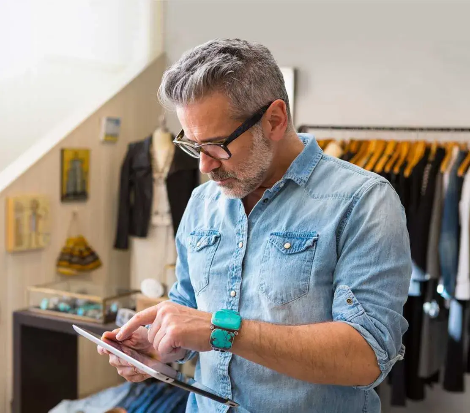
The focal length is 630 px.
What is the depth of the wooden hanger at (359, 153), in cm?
375.2
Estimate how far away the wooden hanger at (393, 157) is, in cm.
359.2
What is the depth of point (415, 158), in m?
3.525
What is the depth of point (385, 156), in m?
3.617
